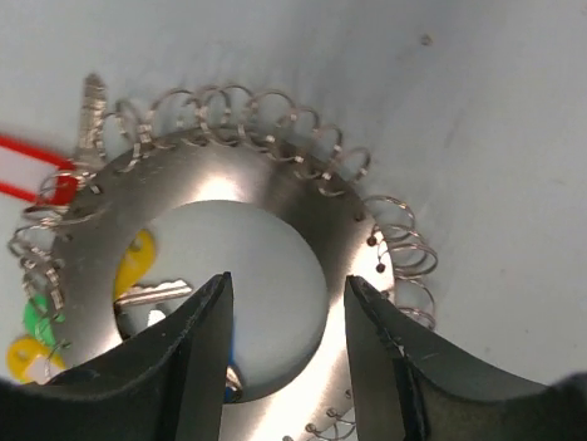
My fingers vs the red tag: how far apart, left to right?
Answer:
Taken left-right from the claw, the red tag is located 4 inches to the left.
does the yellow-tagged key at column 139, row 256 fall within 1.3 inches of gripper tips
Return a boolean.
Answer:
false
